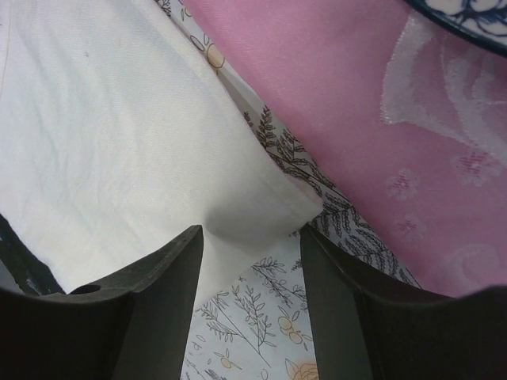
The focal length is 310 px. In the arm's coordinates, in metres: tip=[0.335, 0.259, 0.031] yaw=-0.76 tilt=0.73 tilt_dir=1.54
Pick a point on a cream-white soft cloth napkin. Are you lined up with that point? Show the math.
Cream-white soft cloth napkin: pixel (127, 146)
Spot straight below the gripper: (261, 225)
Offset right in the image ≈ -0.103 m
Offset up in the image ≈ 0.028 m
Image right, in the arm's axes = (cos(yaw), sin(yaw)) = (cos(-0.76), sin(-0.76)) = (0.725, -0.689)
Image up, in the arm's axes = (-sin(yaw), cos(yaw)) = (0.689, 0.725)
Move = offset right × image right + offset up × image up = -0.103 × (0.725, -0.689) + 0.028 × (0.689, 0.725) = (-0.055, 0.091) m
Goal = tip + move = (0.335, 0.259) + (-0.055, 0.091) = (0.280, 0.350) m
Length of the move = √((-0.055)² + 0.091²) = 0.106 m
Lined up (within 0.02 m)? 0.106 ≥ 0.02, so no
